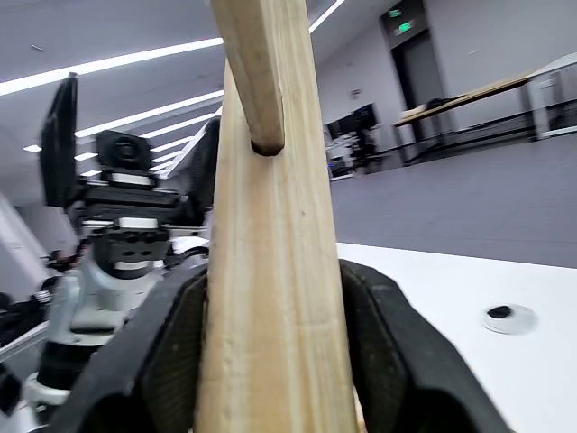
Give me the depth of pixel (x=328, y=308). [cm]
Pixel (x=328, y=308) sits about 7.3 cm away.
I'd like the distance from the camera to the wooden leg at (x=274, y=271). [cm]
7.7 cm from the camera.
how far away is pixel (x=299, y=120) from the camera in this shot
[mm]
Roughly 96 mm from the viewpoint.
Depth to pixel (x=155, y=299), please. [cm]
Approximately 7.0 cm.
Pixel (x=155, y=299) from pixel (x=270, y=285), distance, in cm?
Approximately 3.0 cm.
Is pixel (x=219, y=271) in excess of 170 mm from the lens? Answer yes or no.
no
